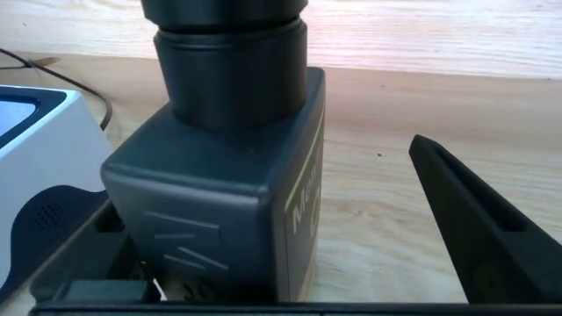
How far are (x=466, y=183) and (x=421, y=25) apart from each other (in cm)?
26.9

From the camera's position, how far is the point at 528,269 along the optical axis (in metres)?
0.065

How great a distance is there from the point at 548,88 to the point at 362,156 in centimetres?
22.1

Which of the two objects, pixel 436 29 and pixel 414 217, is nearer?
pixel 414 217

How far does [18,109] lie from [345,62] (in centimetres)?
30.6

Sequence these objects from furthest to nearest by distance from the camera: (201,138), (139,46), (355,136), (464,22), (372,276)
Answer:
1. (139,46)
2. (464,22)
3. (355,136)
4. (372,276)
5. (201,138)

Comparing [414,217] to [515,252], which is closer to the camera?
[515,252]

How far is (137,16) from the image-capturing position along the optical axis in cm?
38.5

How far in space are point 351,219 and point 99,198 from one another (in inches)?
6.06

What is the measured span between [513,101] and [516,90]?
0.96 inches

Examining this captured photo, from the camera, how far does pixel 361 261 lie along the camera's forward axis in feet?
0.473

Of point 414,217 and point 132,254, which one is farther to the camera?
point 414,217

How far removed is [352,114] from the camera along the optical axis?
0.856 ft

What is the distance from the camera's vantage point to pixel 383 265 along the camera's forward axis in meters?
0.142

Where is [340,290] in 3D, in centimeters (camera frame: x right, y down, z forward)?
(2.8, 6.1, 13.3)

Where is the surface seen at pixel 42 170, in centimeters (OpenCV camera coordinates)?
(-11.9, 0.6, 14.2)

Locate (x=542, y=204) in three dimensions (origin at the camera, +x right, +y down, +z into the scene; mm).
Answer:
(156, 28, 170)

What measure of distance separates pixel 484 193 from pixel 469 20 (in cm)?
28.0

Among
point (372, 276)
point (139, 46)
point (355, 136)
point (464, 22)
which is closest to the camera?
point (372, 276)

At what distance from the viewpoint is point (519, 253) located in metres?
0.069

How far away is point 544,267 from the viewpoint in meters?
0.065

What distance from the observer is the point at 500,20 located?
278mm

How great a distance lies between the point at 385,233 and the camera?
157mm
